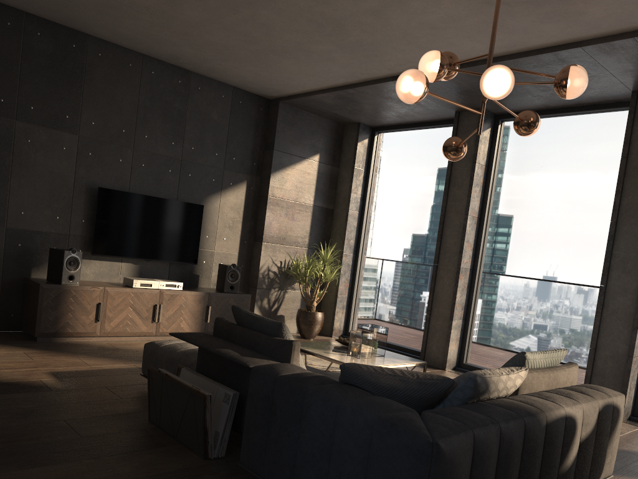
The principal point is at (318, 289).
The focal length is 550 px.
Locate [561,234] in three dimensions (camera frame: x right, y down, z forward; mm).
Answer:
(2548, -579, 5777)

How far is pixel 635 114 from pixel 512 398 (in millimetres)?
3758

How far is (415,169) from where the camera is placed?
7219mm

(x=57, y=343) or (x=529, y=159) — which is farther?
(x=529, y=159)

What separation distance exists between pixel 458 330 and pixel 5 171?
504cm

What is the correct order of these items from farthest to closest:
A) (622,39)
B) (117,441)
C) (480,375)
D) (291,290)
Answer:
(291,290)
(622,39)
(117,441)
(480,375)

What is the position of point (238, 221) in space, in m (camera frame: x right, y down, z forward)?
(-1.04, -0.88, 7.08)

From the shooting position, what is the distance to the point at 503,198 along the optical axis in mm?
6277

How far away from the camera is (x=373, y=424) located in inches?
83.9

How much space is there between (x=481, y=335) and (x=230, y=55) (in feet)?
13.5

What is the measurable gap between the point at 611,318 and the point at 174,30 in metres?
4.90

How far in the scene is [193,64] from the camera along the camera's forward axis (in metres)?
6.12

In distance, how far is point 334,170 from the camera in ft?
25.7

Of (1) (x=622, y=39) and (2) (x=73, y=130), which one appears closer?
(1) (x=622, y=39)

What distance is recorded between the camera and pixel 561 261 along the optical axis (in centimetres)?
576

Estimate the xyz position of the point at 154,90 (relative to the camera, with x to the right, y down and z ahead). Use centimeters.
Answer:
(-183, -221, 610)

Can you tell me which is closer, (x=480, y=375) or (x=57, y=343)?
(x=480, y=375)

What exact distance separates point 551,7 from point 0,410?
444 cm

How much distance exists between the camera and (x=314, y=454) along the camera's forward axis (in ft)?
7.63

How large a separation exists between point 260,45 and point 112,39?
1.61 m

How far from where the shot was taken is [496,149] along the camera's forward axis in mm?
6355

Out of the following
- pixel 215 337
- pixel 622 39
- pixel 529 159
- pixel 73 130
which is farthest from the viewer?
pixel 529 159

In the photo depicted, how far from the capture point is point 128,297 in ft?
18.7
